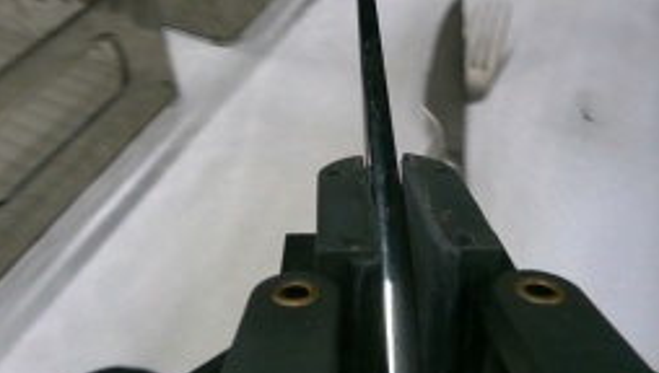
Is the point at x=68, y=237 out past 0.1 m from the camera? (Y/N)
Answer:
Y
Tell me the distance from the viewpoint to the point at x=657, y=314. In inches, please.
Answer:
around 8.3 in
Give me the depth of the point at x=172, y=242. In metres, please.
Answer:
around 0.239 m
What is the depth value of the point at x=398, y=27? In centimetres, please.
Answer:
around 33.0 cm
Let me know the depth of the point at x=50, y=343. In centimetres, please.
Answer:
around 21.2 cm
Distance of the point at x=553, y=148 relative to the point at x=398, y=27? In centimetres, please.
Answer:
around 11.9 cm
